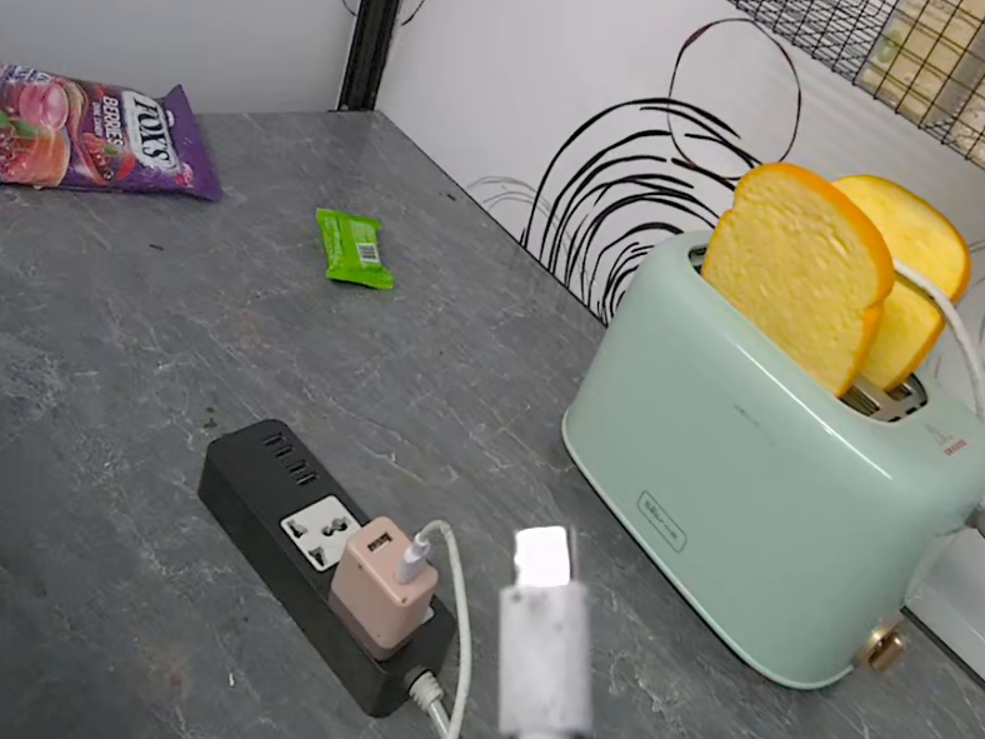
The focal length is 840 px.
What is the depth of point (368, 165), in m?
0.808
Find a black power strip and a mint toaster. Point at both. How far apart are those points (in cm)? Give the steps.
Black power strip: pixel (288, 514), depth ≈ 42.9 cm
Mint toaster: pixel (788, 493), depth ≈ 44.3 cm
Gap in the image plane ≈ 26.0 cm
Depth gap = 44.3 − 42.9 = 1.4 cm
Distance = √(gap in the image plane² + depth gap²) = √(26.0² + 1.4²) = 26.0 cm
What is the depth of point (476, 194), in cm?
87.1
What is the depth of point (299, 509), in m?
0.435
